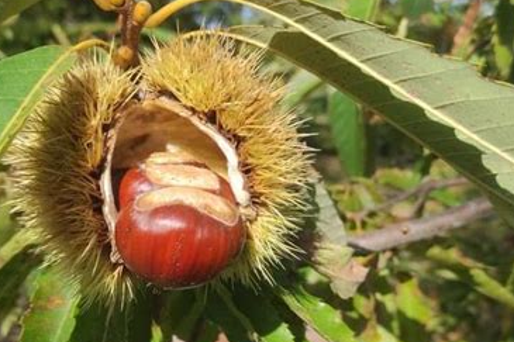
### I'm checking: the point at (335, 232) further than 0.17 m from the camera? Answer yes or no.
yes

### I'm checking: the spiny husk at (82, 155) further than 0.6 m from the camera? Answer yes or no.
no

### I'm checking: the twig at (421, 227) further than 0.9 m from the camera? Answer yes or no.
no

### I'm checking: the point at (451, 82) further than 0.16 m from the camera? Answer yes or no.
yes

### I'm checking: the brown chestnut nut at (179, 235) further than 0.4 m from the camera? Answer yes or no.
no

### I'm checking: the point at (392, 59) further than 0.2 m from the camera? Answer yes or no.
yes

